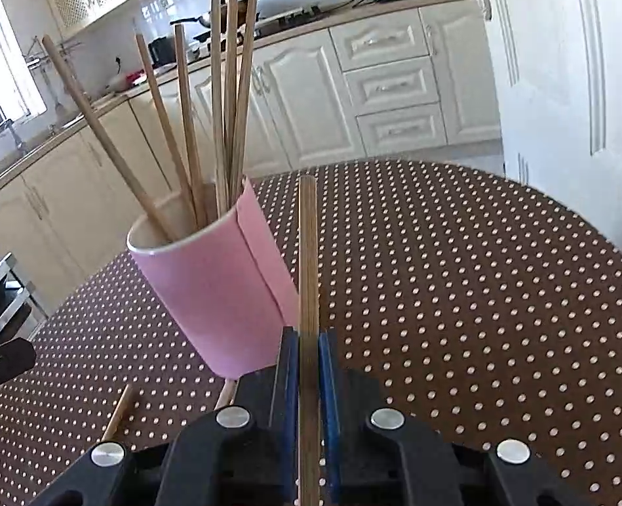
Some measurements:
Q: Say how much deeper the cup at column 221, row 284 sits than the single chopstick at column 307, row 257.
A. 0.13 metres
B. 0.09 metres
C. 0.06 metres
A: C. 0.06 metres
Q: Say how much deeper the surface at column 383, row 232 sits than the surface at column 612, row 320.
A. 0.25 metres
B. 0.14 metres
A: B. 0.14 metres
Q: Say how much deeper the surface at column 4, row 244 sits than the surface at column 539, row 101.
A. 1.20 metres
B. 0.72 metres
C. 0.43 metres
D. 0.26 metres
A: B. 0.72 metres
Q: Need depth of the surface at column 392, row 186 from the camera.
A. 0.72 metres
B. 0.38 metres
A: B. 0.38 metres
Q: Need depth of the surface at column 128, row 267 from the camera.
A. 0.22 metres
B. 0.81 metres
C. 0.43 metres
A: C. 0.43 metres
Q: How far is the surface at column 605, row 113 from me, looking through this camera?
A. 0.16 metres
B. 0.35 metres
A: B. 0.35 metres
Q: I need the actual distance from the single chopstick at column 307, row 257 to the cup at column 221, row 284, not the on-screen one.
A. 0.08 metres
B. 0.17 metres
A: A. 0.08 metres
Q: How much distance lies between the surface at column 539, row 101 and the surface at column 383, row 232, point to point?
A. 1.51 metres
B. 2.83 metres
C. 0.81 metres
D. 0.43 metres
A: D. 0.43 metres
